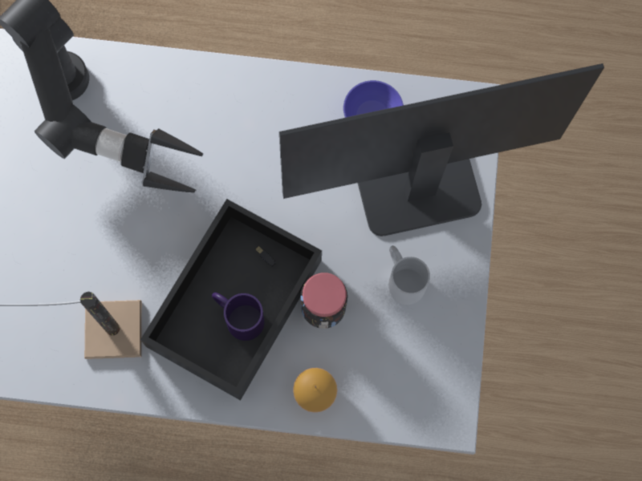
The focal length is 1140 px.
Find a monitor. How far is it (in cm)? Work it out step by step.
Pixel: (429, 147)
Endpoints: (283, 194), (561, 135)
Size in the image = sqrt((561 - 283)^2 + (194 - 135)^2) = 284 px
Real size: about 51.7 cm
Depth = focal length * real size / size in the image = 1140 * 51.7 / 284 = 207.5 cm
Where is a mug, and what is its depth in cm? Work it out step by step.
Pixel: (241, 315)
Endpoints: (234, 295), (255, 338)
Size in the image = sqrt((255 - 234)^2 + (338 - 295)^2) = 48 px
Real size: about 8.7 cm
Depth = focal length * real size / size in the image = 1140 * 8.7 / 48 = 206.6 cm
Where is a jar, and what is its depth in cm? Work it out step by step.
Pixel: (323, 301)
Endpoints: (301, 300), (347, 300)
Size in the image = 347 - 301 = 46 px
Real size: about 8.0 cm
Depth = focal length * real size / size in the image = 1140 * 8.0 / 46 = 198.3 cm
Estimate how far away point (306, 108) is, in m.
2.218
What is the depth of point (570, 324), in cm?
301.9
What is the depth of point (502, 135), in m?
1.994
